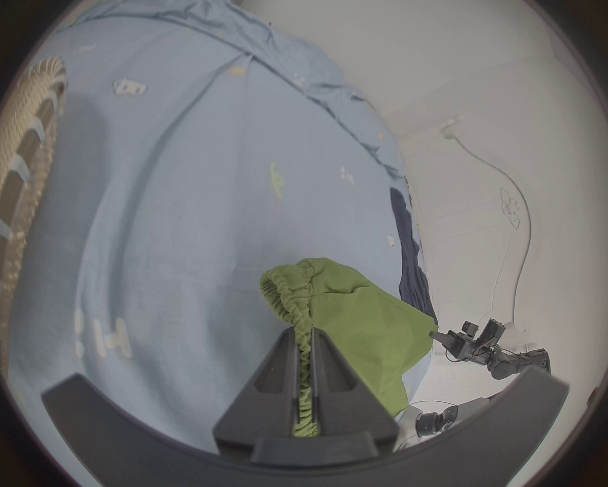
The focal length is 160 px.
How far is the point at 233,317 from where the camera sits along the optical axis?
0.417ft

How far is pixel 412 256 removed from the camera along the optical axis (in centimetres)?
52.4

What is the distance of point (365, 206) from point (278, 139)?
0.244 m

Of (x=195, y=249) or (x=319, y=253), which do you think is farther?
(x=319, y=253)

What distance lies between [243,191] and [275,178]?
0.053 metres

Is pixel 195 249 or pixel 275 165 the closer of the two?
pixel 195 249

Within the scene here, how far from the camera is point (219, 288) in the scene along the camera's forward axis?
0.126 m

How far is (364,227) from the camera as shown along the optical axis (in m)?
0.334

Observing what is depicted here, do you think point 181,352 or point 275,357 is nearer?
point 275,357

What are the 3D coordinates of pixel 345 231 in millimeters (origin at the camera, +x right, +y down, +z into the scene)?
(71, -22, 278)

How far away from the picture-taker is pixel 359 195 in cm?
35.8

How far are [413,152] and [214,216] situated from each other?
4.318 feet

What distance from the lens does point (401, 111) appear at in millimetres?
1107

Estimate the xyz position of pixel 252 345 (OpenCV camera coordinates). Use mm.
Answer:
(-46, 92, 131)

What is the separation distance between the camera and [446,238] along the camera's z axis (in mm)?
722

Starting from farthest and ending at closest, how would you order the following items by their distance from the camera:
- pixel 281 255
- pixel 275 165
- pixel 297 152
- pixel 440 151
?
pixel 440 151 > pixel 297 152 > pixel 275 165 > pixel 281 255

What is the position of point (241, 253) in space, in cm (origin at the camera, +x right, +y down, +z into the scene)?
(-5.8, 0.8, 14.7)

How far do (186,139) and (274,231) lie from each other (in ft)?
0.445

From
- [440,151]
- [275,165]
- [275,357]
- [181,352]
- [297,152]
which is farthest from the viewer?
[440,151]

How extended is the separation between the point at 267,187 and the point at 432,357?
1040mm

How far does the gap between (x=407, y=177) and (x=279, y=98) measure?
1050 mm

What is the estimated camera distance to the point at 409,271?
1.598 ft

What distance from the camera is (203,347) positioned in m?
0.103
